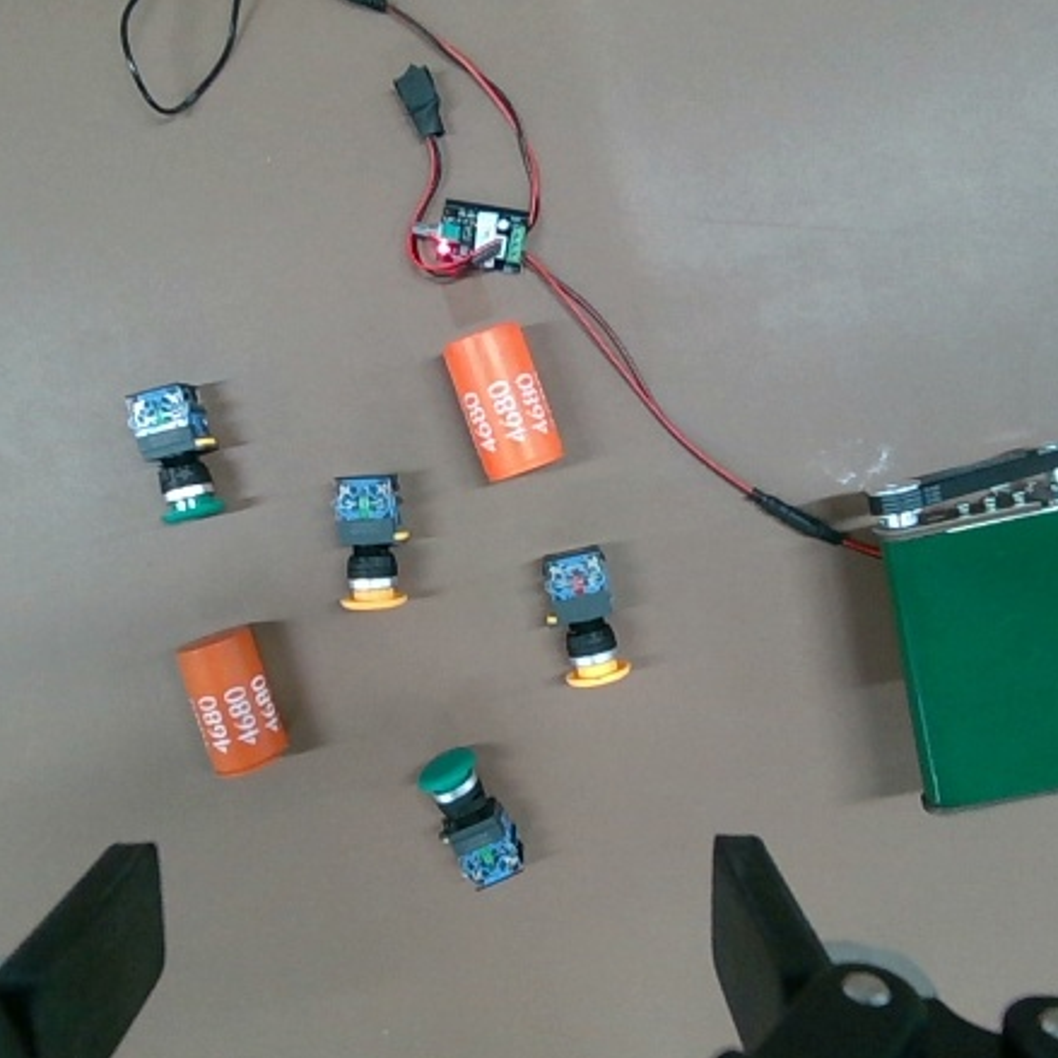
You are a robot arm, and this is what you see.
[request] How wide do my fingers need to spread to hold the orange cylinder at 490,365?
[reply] My estimate is 4.5 cm.
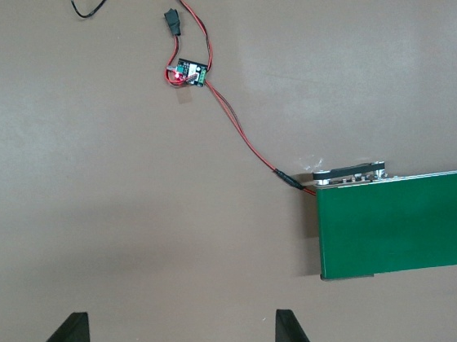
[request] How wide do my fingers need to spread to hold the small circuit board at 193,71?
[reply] My estimate is 3.5 cm.
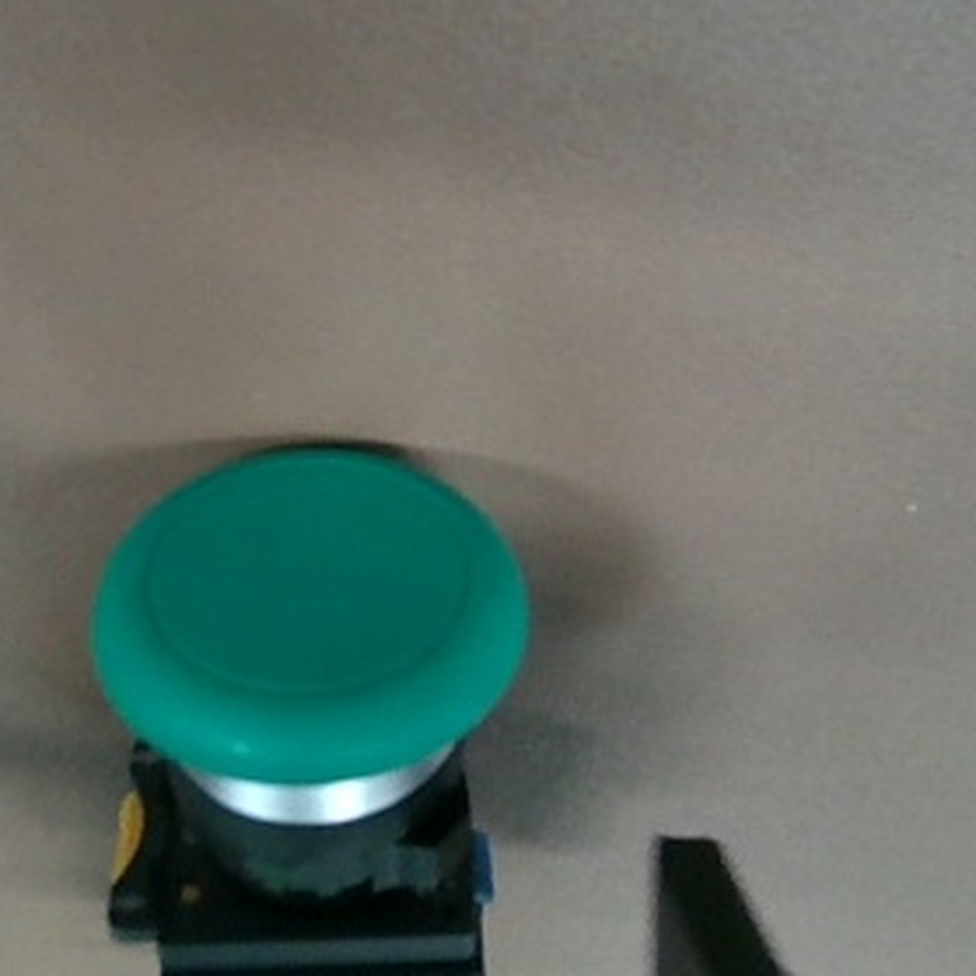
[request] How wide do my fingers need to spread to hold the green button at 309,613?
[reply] My estimate is 3.8 cm.
